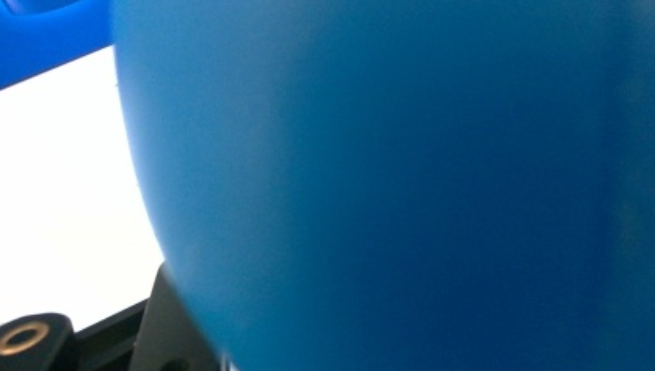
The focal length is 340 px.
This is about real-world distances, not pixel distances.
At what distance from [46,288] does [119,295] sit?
0.040 metres

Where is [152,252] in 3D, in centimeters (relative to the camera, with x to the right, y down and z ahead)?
(-9.7, 3.7, 18.8)

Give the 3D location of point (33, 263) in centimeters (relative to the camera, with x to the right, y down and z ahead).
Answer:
(-16.0, 4.3, 18.5)

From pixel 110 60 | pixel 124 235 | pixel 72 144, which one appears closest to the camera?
pixel 124 235

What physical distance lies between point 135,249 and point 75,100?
7.02 inches

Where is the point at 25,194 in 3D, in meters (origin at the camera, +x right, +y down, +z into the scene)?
(-0.194, 0.006, 0.218)

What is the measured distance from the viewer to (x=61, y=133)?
0.845 ft

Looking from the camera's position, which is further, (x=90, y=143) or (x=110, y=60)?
(x=110, y=60)

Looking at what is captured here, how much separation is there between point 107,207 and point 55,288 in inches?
2.08

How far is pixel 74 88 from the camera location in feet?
0.980

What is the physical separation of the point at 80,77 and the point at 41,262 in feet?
0.659

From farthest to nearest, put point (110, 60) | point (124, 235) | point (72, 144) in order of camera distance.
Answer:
point (110, 60) → point (72, 144) → point (124, 235)

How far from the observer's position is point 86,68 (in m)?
0.321

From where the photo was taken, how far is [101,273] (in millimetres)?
181

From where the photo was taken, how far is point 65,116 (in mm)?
272

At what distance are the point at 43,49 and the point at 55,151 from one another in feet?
0.433

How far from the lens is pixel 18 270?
0.601 feet

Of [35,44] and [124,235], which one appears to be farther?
[35,44]

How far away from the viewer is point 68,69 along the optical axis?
0.320m

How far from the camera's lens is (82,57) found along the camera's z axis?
13.17 inches

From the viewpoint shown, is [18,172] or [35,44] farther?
[35,44]

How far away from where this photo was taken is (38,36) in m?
0.301
